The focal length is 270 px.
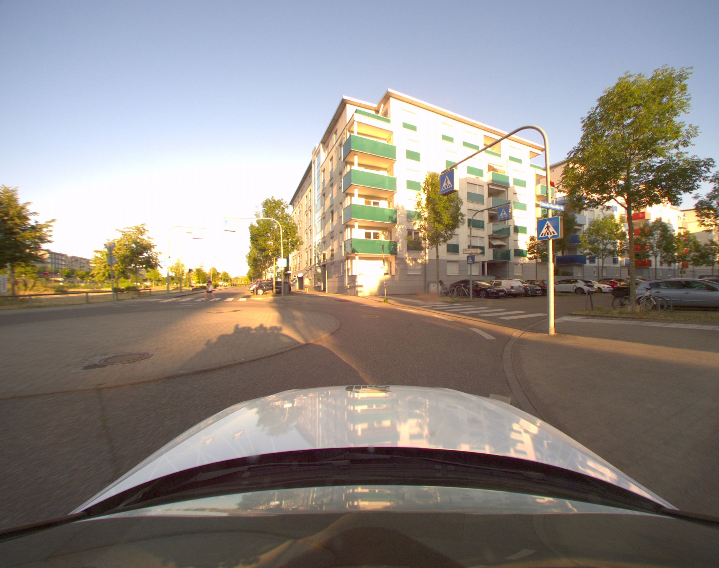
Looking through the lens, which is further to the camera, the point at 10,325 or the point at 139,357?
the point at 10,325

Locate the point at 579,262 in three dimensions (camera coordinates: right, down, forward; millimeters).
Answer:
(30763, -2925, 37245)

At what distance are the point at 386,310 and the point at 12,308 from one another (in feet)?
68.3

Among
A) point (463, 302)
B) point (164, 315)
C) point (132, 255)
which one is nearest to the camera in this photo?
point (164, 315)

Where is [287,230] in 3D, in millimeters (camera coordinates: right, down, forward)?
(-6611, -4925, 25096)

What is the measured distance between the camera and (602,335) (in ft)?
23.1

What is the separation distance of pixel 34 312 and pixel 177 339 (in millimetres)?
13534

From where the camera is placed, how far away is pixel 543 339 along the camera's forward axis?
23.1ft

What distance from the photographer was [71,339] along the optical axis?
7.38 metres

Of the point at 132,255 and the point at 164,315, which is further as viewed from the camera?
the point at 132,255

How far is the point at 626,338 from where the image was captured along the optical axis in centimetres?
649

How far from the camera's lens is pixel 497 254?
2980 centimetres

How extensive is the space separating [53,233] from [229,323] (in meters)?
16.8

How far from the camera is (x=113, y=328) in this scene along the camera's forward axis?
9.02m

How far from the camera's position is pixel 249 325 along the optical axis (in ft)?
30.3

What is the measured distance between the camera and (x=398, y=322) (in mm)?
10154

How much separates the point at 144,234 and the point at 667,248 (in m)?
62.6

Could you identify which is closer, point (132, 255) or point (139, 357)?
point (139, 357)

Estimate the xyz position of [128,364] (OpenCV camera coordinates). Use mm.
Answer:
(-4249, 1463, 5057)

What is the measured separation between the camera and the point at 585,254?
1262 inches

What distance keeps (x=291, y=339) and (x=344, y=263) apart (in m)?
18.5

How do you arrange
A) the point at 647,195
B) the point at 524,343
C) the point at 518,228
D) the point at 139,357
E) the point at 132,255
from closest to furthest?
the point at 139,357, the point at 524,343, the point at 647,195, the point at 132,255, the point at 518,228

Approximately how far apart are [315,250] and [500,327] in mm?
30950
